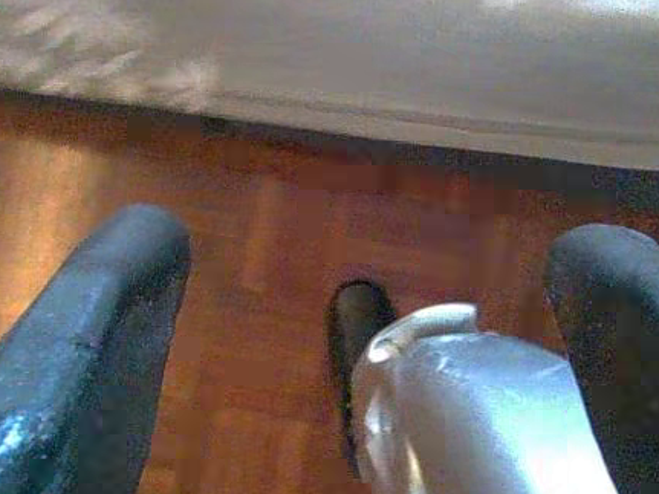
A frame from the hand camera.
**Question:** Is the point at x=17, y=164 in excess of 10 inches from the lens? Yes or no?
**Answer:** Yes

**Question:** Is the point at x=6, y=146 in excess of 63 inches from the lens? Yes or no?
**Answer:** No

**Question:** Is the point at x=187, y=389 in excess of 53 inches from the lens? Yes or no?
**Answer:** No

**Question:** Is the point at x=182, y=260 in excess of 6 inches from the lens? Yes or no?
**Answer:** No

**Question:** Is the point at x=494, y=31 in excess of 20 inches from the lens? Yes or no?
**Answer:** No

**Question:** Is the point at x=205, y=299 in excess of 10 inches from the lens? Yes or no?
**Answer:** Yes

